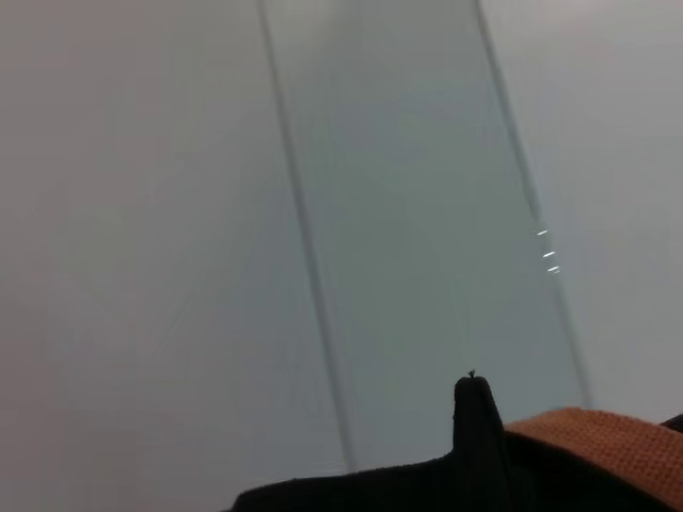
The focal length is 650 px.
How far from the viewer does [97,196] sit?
522 millimetres

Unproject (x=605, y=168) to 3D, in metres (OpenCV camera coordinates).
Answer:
(0.339, -0.114, 0.820)

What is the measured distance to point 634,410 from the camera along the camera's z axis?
792 millimetres

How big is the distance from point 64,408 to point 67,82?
10.13 inches

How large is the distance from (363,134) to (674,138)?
0.370 m

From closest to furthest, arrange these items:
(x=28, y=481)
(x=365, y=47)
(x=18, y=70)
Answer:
(x=28, y=481) → (x=18, y=70) → (x=365, y=47)

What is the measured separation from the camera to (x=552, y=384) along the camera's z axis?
2.596 feet

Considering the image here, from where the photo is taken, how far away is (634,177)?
0.797m

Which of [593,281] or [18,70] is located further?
[593,281]

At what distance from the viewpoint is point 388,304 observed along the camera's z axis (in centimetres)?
67.0

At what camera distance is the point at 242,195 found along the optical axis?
601mm

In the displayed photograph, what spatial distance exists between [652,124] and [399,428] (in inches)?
18.85

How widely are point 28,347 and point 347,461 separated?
0.289 metres

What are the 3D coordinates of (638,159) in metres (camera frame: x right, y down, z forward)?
(0.368, -0.121, 0.793)

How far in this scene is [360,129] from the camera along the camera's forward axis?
714 mm

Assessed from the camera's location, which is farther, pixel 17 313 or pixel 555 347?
pixel 555 347

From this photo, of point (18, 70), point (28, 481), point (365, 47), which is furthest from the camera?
point (365, 47)

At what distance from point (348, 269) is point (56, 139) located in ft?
0.948

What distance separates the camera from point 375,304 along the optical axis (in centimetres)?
65.9

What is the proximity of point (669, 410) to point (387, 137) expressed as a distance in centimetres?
45.8

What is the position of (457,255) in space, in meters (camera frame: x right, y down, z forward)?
(0.143, -0.004, 0.753)

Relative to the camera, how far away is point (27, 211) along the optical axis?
48.8 cm

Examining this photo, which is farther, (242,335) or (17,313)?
(242,335)
